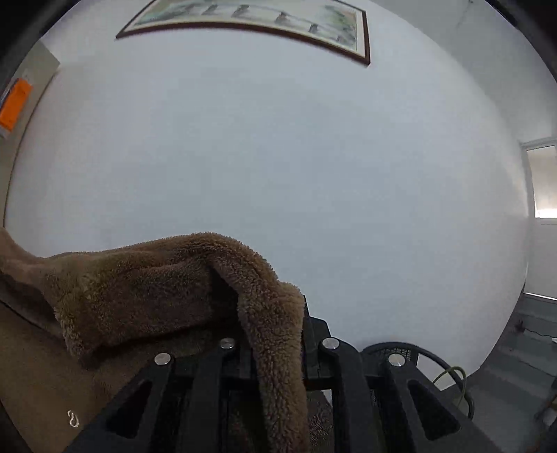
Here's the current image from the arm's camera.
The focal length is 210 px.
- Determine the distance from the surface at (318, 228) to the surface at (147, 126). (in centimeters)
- 65.7cm
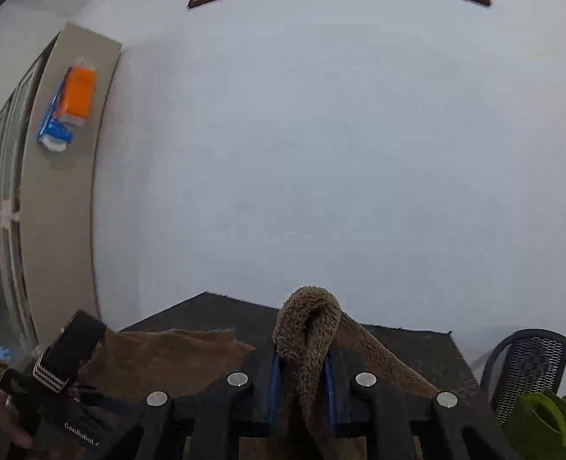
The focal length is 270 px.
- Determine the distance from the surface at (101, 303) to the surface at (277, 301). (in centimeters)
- 95.4cm
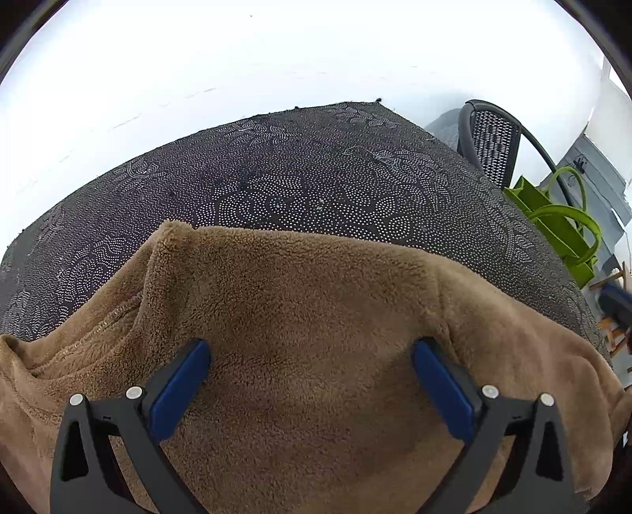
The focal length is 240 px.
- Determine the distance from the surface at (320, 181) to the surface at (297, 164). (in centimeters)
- 3.6cm
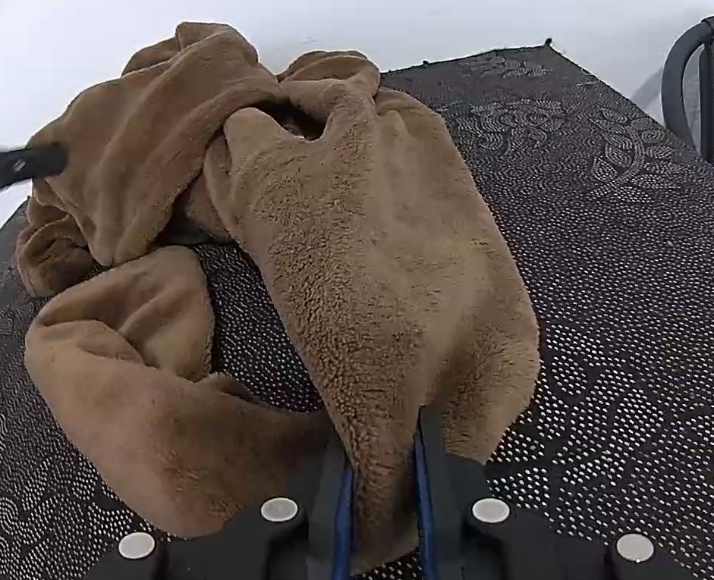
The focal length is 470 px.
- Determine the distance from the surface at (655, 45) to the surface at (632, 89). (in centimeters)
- 7.4cm
